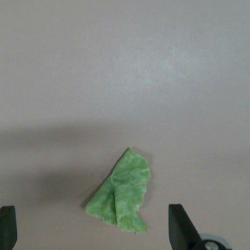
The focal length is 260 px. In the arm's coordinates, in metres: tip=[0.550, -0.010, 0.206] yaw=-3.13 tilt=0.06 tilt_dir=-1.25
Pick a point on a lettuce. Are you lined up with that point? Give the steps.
Lettuce: at (122, 193)
Going straight down, the gripper lands at: (104, 148)
Offset right in the image ≈ 0.025 m
Offset up in the image ≈ -0.061 m
Image right, in the arm's axes = (cos(yaw), sin(yaw)) = (cos(-3.13), sin(-3.13)) = (-1.000, -0.012)
Image up, in the arm's axes = (-sin(yaw), cos(yaw)) = (0.012, -1.000)
Move = offset right · image right + offset up · image up = 0.025 · (-1.000, -0.012) + (-0.061) · (0.012, -1.000) = (-0.026, 0.061) m
Goal = tip + move = (0.550, -0.010) + (-0.026, 0.061) = (0.524, 0.051) m
Distance to move = √((-0.026)² + 0.061²) = 0.066 m
Lined up (within 0.02 m)? 0.066 ≥ 0.02, so no
